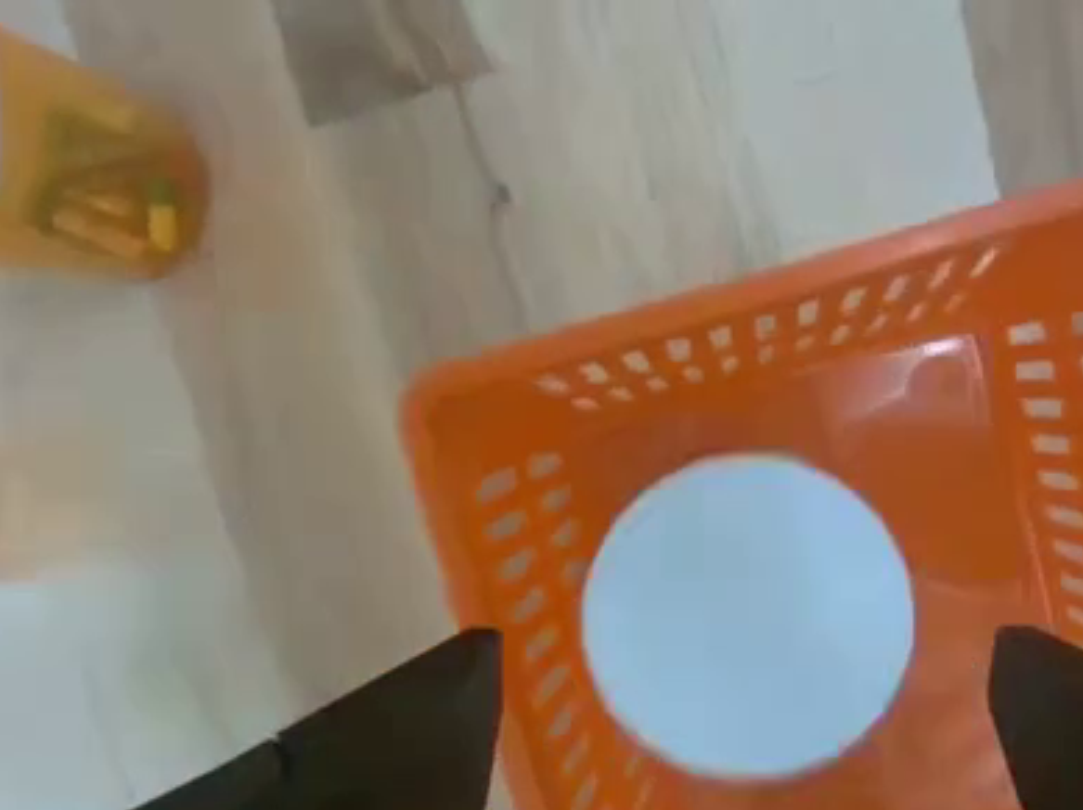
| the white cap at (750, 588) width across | 4.3 cm |
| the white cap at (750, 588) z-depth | 11.8 cm |
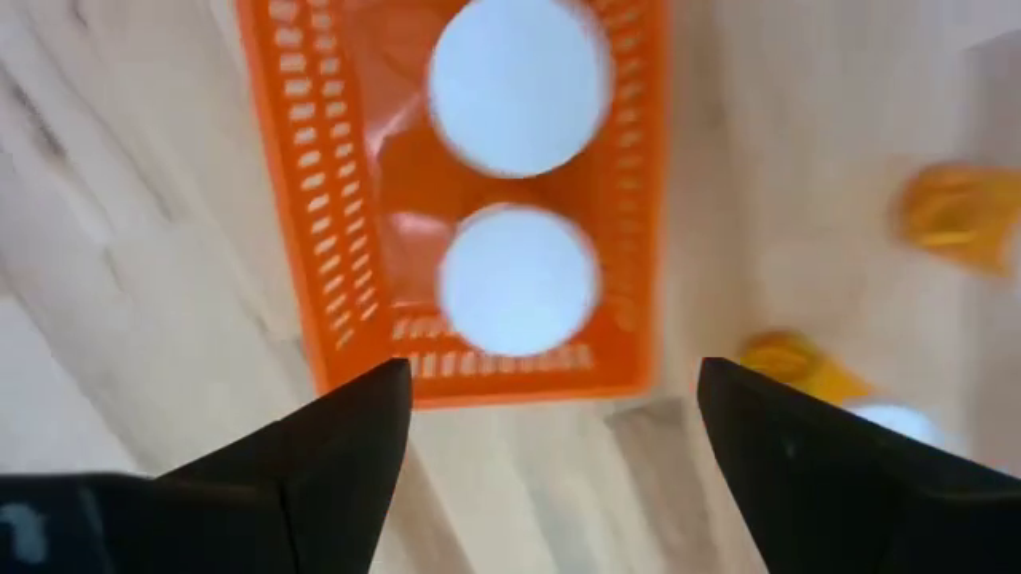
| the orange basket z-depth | 20.3 cm |
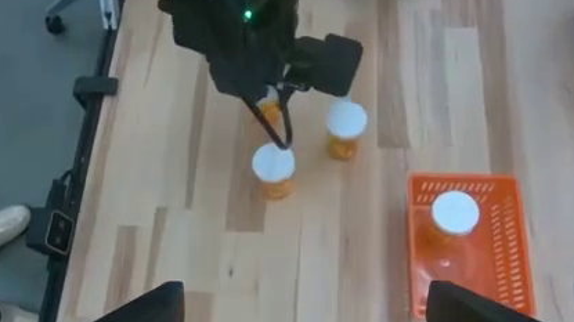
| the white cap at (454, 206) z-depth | 44.5 cm |
